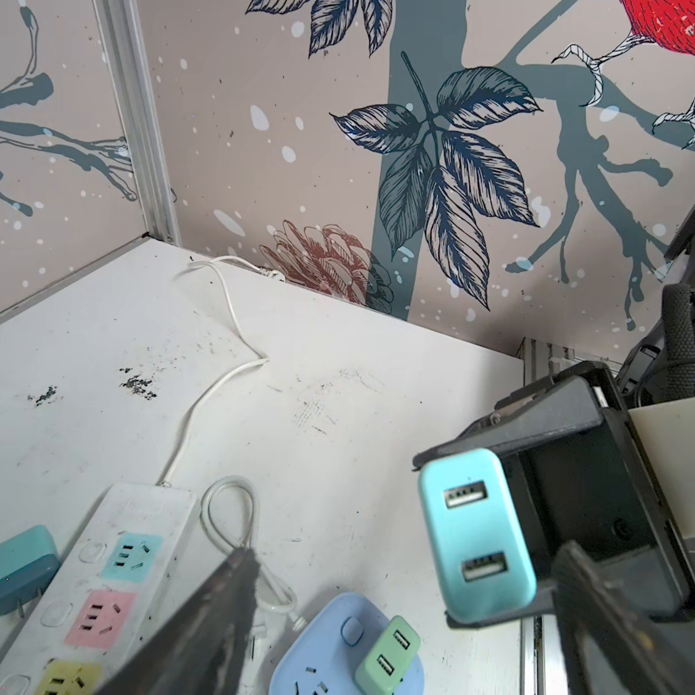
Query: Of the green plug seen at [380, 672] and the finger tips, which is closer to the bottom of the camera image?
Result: The green plug seen at [380, 672]
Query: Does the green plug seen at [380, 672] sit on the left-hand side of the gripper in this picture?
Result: Yes
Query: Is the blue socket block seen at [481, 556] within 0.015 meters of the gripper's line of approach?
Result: No
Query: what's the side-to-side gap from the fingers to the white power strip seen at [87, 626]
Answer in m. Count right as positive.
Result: -0.231
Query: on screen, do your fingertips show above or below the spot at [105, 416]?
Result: Below
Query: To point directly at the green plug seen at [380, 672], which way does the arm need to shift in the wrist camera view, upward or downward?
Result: down
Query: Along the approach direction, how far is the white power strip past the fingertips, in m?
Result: 0.110
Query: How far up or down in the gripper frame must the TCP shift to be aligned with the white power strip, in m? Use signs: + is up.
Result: -0.219
